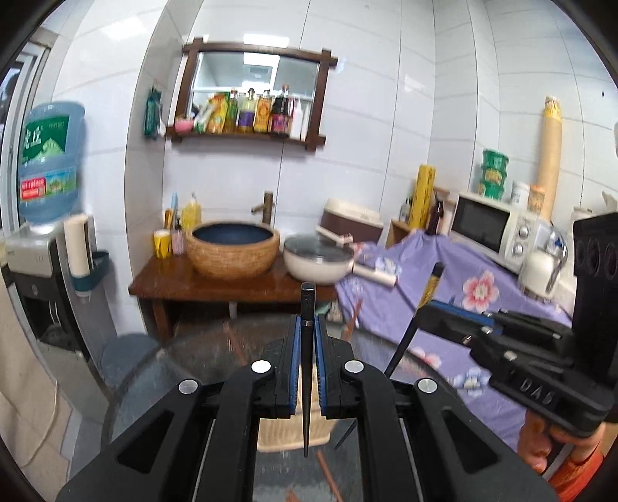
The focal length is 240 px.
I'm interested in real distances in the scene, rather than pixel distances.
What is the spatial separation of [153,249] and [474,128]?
1715 millimetres

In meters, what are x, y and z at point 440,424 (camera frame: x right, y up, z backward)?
(0.037, -0.046, -0.047)

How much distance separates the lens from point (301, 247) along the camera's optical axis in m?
0.912

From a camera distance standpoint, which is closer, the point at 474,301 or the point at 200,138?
the point at 474,301

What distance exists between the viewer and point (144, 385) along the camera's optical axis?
0.360 meters

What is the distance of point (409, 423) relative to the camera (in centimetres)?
5.9

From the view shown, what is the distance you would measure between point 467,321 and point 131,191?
95.7 centimetres

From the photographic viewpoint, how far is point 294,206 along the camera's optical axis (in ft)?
3.926

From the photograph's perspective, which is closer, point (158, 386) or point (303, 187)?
point (158, 386)

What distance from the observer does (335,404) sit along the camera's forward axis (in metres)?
0.065

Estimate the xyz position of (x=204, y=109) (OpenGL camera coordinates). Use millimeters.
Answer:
(-465, 674, -832)

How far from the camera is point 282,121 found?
2.952 ft

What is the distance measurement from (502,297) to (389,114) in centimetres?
109.7

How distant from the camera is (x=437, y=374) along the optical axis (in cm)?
51.1

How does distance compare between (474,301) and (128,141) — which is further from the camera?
(474,301)

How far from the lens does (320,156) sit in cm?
112.7

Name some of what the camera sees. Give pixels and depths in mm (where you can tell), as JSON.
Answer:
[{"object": "white pan", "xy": [317, 258], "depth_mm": 840}, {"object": "woven holder", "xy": [278, 435], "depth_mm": 287}, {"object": "purple flowered cloth", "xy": [458, 273], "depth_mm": 851}, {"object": "basin", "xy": [232, 246], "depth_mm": 764}, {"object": "microwave", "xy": [491, 227], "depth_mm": 792}, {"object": "round glass table", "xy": [193, 371]}]

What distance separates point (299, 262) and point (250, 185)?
0.513 metres
